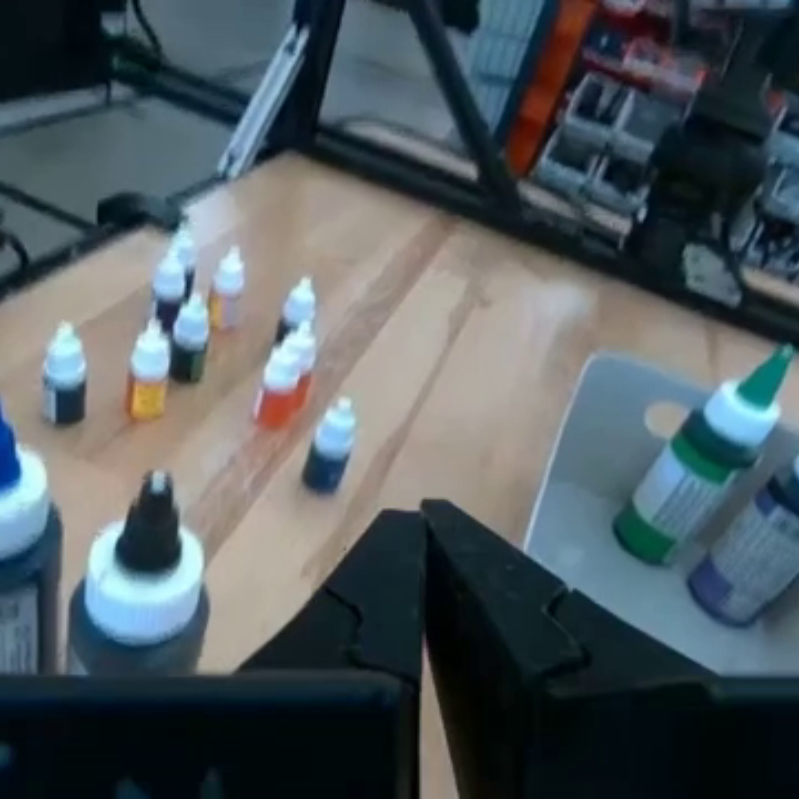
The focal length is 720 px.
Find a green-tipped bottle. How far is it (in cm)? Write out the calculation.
Location: (713, 447)
Opposite edges: (629, 552), (793, 353)
Apparent size = √((793 − 629)² + (552 − 353)²) = 258 px
Actual size ≈ 11.9 cm
Depth = focal length × actual size / apparent size = 720 × 11.9 / 258 = 33.2 cm
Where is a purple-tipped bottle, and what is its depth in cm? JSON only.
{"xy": [793, 520], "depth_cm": 29.8}
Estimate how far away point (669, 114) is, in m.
1.962
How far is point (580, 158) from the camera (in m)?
2.134
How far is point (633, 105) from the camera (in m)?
1.983
